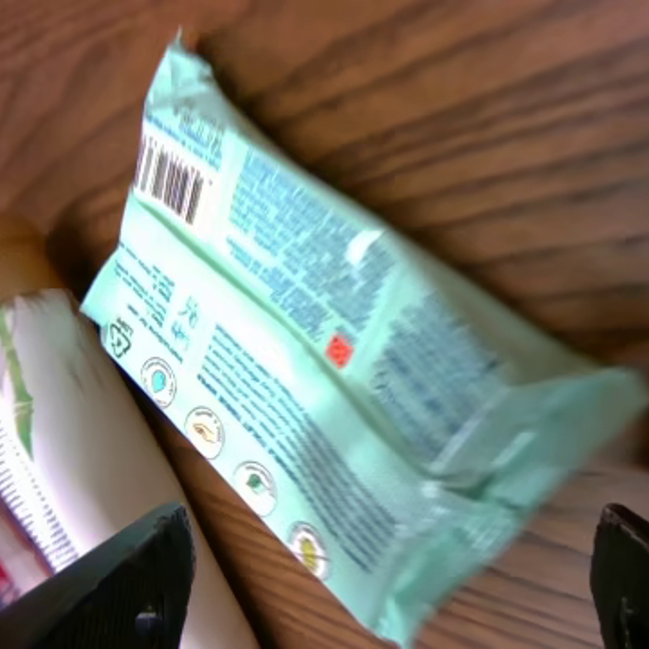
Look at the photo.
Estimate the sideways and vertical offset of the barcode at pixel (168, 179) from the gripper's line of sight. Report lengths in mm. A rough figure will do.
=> left by 50 mm / up by 46 mm
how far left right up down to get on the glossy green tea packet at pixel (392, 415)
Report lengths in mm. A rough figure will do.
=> right by 1 mm / up by 10 mm
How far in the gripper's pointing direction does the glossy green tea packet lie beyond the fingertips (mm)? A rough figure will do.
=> 20 mm
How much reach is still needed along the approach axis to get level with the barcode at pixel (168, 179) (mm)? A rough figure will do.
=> 59 mm
